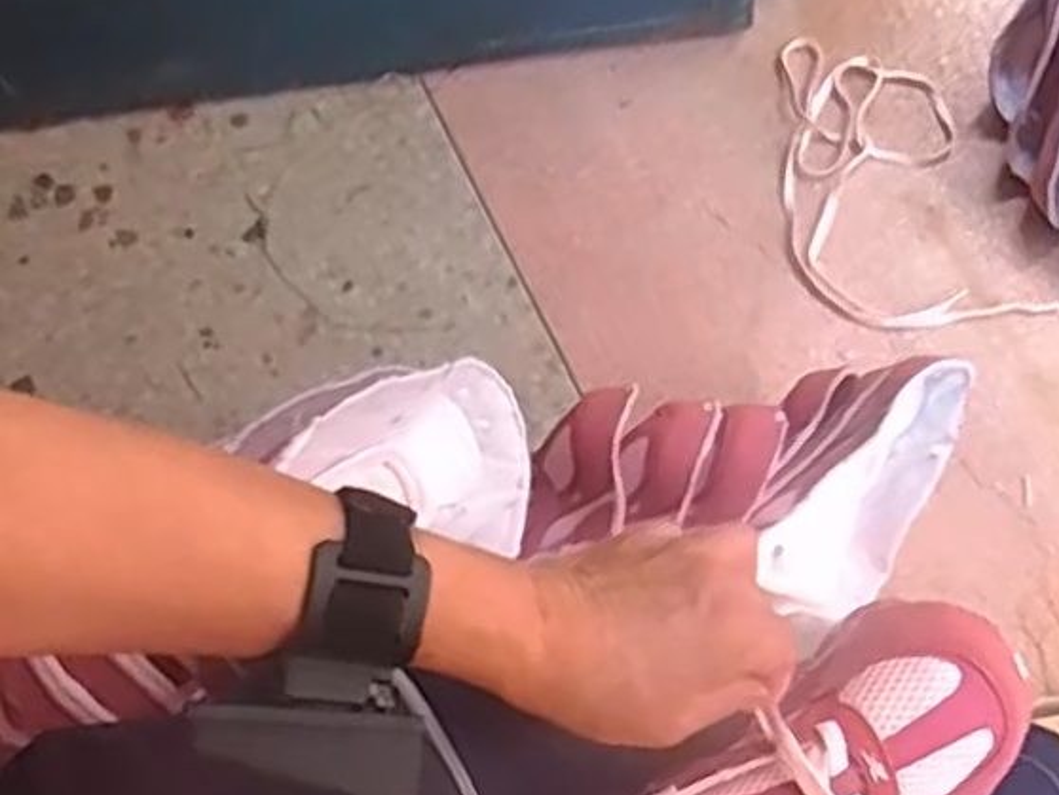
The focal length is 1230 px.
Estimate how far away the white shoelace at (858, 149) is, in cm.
98.4
